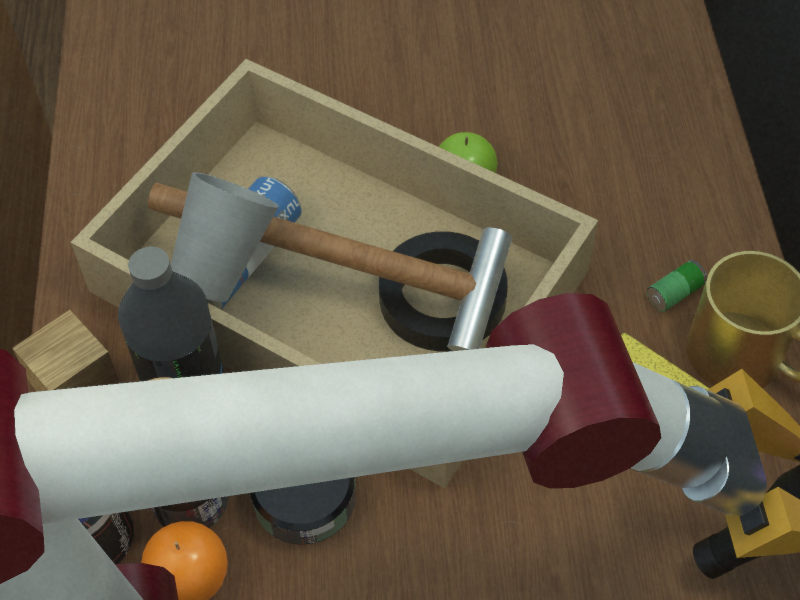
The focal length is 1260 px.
Seen from the camera, the battery seen at (676, 285) lies at a depth of 1.122 meters.
Seen from the camera, pixel (600, 70) lies at a depth of 1.307 meters.
Seen from the camera, pixel (163, 223) lies at a depth of 1.196 meters.
Seen from the camera, the cube seen at (65, 357) lies at a depth of 1.049 meters.
Seen from the camera, the cup seen at (219, 233) lies at a depth of 1.027 meters.
Seen from the camera, pixel (241, 330) lies at a depth of 1.041 meters.
Relative to the camera, the hammer seen at (389, 264) sits at a depth of 1.084 meters.
